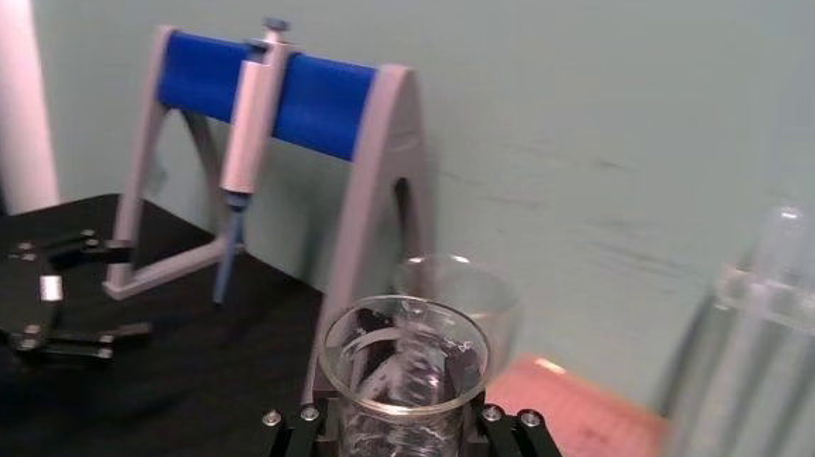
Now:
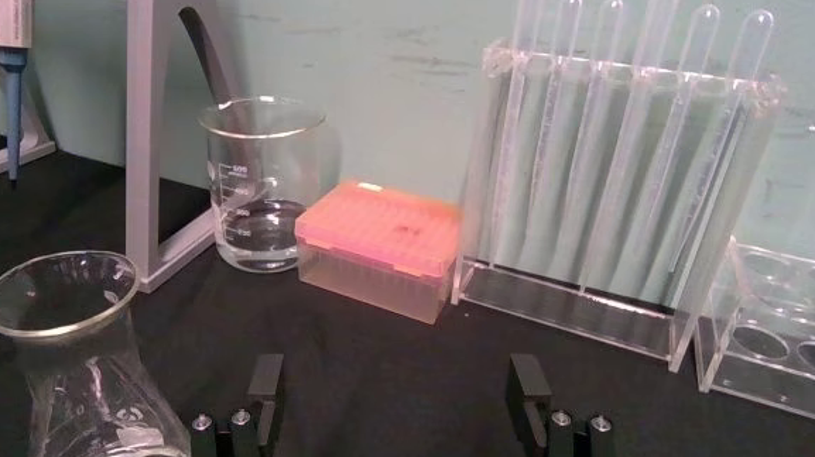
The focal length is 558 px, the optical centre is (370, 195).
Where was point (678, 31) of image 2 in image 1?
out of view
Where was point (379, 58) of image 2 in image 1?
[579, 241]
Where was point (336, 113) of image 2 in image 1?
[524, 283]
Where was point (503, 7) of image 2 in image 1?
[733, 220]
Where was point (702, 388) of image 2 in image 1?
out of view
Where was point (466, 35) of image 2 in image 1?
[684, 239]
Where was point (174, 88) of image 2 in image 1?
hidden
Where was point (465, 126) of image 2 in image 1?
[668, 328]
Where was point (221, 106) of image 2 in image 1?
[411, 260]
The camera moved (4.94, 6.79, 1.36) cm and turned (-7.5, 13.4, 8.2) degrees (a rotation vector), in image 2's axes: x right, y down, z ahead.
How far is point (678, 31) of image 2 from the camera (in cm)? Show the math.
Same point in image 1: out of view, so can't triangulate
Estimated depth ≈ 33.7 cm
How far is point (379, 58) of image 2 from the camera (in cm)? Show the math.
Same point in image 1: (579, 241)
Lens distortion: small
Corrected for the turn = (579, 241) rotated by (7.5, -13.4, -8.2) degrees = (439, 148)
Parallax in y = 148 - 58 = 90 px
Pixels from centre = 148 - 195 = -47 px
Depth = (focal length × move down - pixels from centre × move ahead) / parallax = (558 × 6.79 - (-47) × 1.36) / 90 = (3788.82 - (-63.92)) / 90 = 3852.74 / 90 = 42.8 cm
